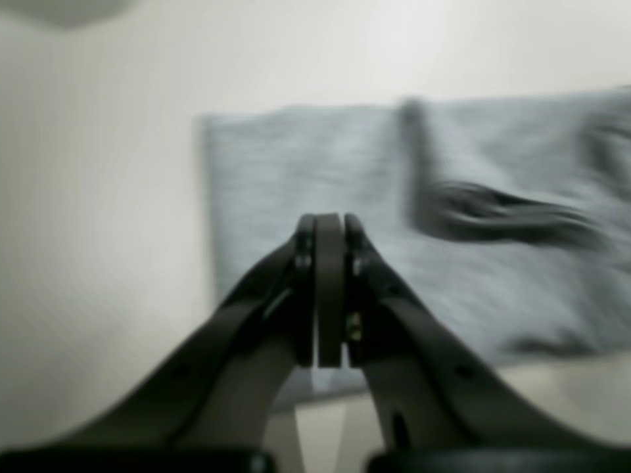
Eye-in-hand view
Compute the depth of point <233, 240> in camera coordinates. A rough figure will do.
Answer:
193 mm.
I'd like the distance from the camera to point <205, 316>. A rough figure will do.
Answer:
180 mm.
I want to know how far point <591, 364> is from point <294, 267>. A rough figure will do.
Answer:
190 mm.
Give me the range from the camera to point <443, 173>. A rough figure will do.
Answer:
208 mm.
Need to know the nearer one: point <81, 156> or point <294, 267>.
Answer:
Point <294, 267>.
Guess how far point <591, 364> is from the lens. A rough figure will do.
Answer:
186 mm.
Distance of point <443, 173> relative to point <205, 316>? A rough figure will do.
Answer:
154 mm.
distance camera point <153, 74>
A rough figure will do.
Answer:
224 mm.
